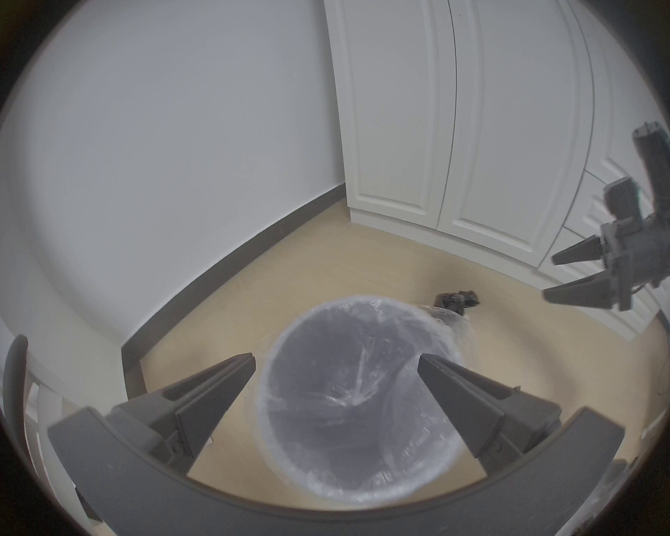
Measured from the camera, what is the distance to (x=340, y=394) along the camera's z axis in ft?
0.871

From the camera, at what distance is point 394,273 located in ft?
1.956

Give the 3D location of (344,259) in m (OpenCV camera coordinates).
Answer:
(0.033, -0.037, 0.676)

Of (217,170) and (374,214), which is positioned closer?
(217,170)

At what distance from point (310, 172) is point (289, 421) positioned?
3.001 ft

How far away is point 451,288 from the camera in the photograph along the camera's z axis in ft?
1.711

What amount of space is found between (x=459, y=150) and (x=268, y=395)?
0.689 metres

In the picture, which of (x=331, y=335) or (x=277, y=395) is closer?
(x=277, y=395)

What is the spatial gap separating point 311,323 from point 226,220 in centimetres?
55.6

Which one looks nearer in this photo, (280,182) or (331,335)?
(331,335)

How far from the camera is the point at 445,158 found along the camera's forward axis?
1.436 ft

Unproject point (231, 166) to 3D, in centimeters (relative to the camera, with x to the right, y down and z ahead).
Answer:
(-35.9, -35.1, 51.0)

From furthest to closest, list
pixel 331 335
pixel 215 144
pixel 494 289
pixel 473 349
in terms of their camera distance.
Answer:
pixel 494 289 → pixel 215 144 → pixel 473 349 → pixel 331 335

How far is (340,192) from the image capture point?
104.9 cm

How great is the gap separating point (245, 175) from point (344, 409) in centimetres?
74.0

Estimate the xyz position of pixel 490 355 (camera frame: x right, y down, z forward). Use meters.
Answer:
(0.401, 0.226, 0.346)

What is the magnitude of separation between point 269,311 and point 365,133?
2.242ft

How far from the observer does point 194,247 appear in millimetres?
507

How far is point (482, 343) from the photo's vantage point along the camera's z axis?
1.234 ft

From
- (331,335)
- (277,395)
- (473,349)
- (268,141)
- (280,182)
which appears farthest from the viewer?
(280,182)

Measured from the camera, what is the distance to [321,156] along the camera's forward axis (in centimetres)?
82.2

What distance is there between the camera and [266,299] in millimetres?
569

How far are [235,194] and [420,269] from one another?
71.3cm
